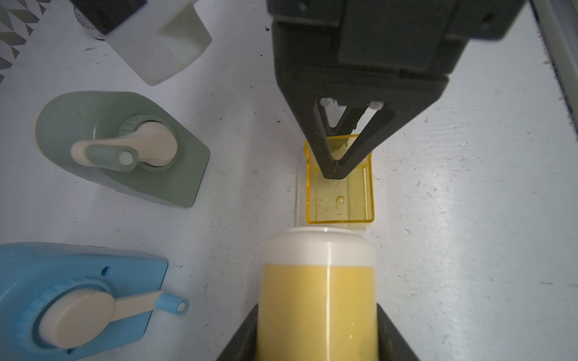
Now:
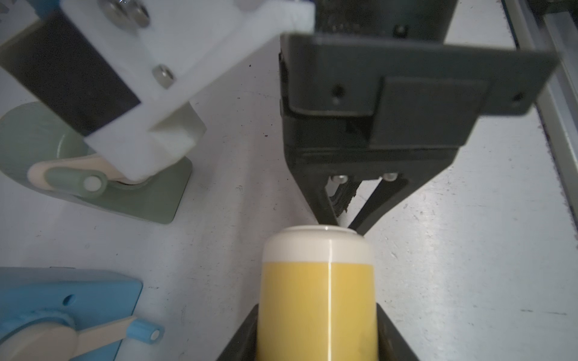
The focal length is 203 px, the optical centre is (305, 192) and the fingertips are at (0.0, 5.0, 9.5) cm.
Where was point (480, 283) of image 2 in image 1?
[497, 257]
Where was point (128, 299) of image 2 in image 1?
[156, 275]
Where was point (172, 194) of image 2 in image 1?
[192, 179]
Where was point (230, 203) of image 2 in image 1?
[246, 187]
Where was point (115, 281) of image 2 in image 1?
[144, 258]
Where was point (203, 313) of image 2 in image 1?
[224, 288]
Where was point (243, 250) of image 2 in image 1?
[259, 230]
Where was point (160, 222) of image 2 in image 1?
[182, 206]
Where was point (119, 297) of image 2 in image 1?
[148, 273]
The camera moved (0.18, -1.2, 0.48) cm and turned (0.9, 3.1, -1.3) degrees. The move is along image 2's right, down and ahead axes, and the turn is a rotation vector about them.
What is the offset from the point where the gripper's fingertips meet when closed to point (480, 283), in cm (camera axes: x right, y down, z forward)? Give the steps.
In image 1: (497, 257)
Lens distortion: small
Without the rotation = (497, 257) rotated by (-0.9, -3.1, 1.3) degrees = (477, 261)
Shift in y = 261 − 283 = -22 px
Pixels from centre = 261 − 192 = 69 px
Depth = (focal length × move down − pixels from centre × move ahead) / shift = (203 × (-1.2) − 69 × 0.48) / (-22) = (-243.6 − 33.12) / (-22) = -276.72 / (-22) = 12.6 cm
Right of the camera ≈ 10.9 cm
Down from the camera ≈ 5.2 cm
From the fingertips = (right, down, depth) − fingertips = (10.9, 5.2, 12.6) − (0.0, 5.0, 9.5) = (10.9, 0.2, 3.1) cm
Between the fingers? no
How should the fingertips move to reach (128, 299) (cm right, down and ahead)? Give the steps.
In image 1: (156, 275)
Lens distortion: small
Without the rotation = (156, 275) rotated by (-0.9, -3.1, 1.3) degrees = (135, 279)
Shift in y = 279 − 299 = -20 px
Pixels from centre = 279 − 192 = 87 px
Depth = (focal length × move down − pixels from centre × move ahead) / shift = (203 × (-1.2) − 87 × 0.48) / (-20) = (-243.6 − 41.76) / (-20) = -285.36 / (-20) = 14.3 cm
Right of the camera ≈ -12.6 cm
Down from the camera ≈ 7.0 cm
From the fingertips = (right, down, depth) − fingertips = (-12.6, 7.0, 14.3) − (0.0, 5.0, 9.5) = (-12.6, 2.0, 4.8) cm
Between the fingers? no
